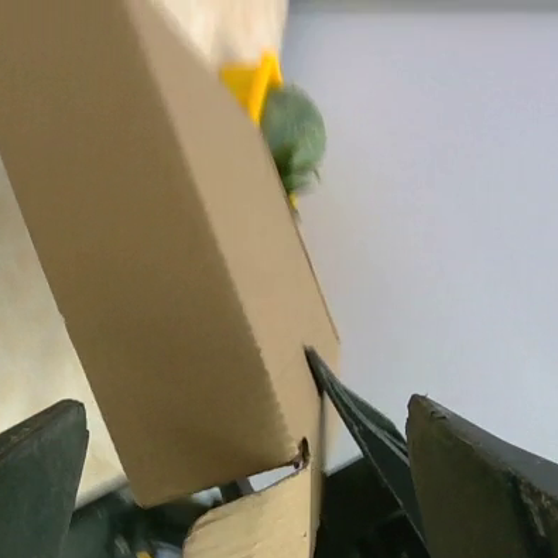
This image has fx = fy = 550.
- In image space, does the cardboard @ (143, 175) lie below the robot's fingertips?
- no
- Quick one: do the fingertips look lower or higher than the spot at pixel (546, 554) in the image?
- higher
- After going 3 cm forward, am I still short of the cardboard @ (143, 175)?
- yes
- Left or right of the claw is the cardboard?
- left
